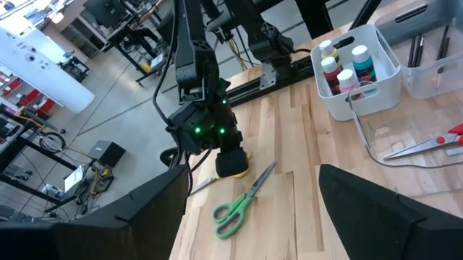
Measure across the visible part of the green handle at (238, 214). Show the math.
Actual size ≈ 10.0 cm
Edge pixels: (219, 238), (252, 199)
Size in the image = √((252 − 219)² + (238 − 199)²) = 51 px
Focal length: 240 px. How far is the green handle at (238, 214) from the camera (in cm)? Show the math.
Depth = focal length × actual size ÷ size in the image = 240 × 10.0 ÷ 51 = 47.1 cm
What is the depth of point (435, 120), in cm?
38.2
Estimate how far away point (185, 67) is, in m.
0.402
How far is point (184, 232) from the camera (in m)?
0.532
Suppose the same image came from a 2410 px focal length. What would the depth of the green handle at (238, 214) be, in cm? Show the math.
Depth = focal length × actual size ÷ size in the image = 2410 × 10.0 ÷ 51 = 472.5 cm
